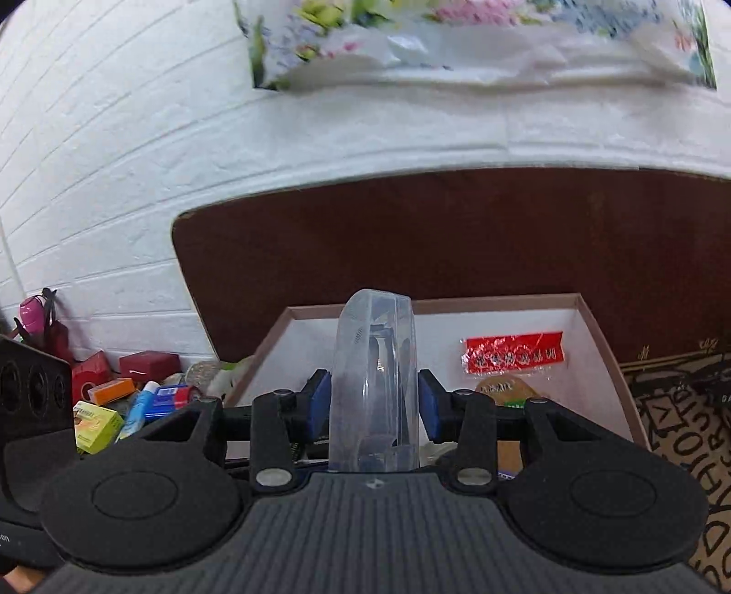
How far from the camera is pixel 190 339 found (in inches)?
17.75

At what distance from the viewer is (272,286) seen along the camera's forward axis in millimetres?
362

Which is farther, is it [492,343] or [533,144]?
[492,343]

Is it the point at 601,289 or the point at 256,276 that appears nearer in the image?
the point at 601,289

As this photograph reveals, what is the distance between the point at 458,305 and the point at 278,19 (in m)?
0.304

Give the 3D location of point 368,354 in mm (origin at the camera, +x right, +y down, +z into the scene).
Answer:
(-3, 25, 146)

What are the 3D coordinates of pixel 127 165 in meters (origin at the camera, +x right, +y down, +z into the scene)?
(-0.320, -0.169, 0.332)

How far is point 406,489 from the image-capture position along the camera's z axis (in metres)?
0.054

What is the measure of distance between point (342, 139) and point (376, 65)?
7.9cm

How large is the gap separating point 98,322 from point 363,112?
0.589 meters

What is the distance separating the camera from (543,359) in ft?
1.024

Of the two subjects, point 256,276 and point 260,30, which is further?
point 256,276

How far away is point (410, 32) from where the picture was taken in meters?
0.221

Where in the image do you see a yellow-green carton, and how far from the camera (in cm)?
[96, 425], 30.0 cm

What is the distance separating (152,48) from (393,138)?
1.034 feet

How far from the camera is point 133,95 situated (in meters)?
0.285

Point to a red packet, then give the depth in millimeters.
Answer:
[512,357], 322 millimeters

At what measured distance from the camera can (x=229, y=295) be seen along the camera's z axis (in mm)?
380

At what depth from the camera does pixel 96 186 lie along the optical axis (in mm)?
351
